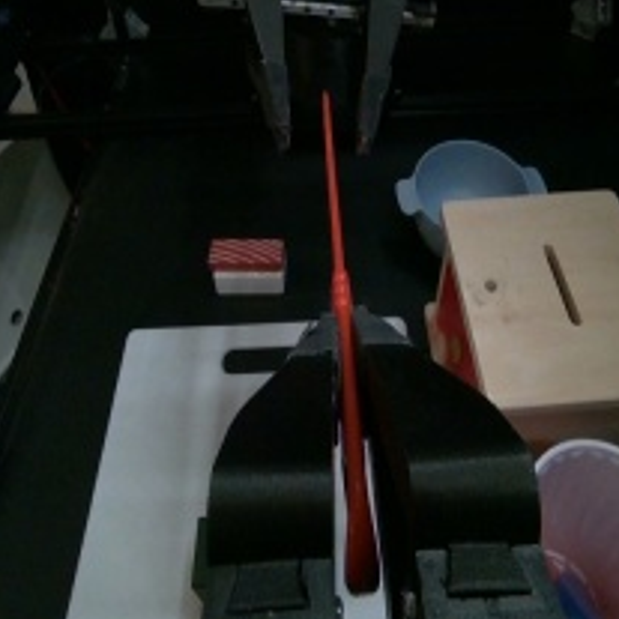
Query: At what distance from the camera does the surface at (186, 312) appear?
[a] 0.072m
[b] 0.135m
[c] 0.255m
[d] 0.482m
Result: d
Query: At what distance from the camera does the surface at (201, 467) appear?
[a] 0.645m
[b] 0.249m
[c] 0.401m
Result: c
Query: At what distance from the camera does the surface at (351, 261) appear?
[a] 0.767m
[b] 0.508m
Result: b
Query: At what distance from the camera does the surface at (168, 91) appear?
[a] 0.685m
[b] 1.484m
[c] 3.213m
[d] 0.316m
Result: a
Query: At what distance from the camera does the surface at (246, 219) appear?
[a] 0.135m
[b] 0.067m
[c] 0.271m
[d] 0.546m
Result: d
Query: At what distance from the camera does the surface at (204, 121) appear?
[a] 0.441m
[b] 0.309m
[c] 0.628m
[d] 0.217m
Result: c
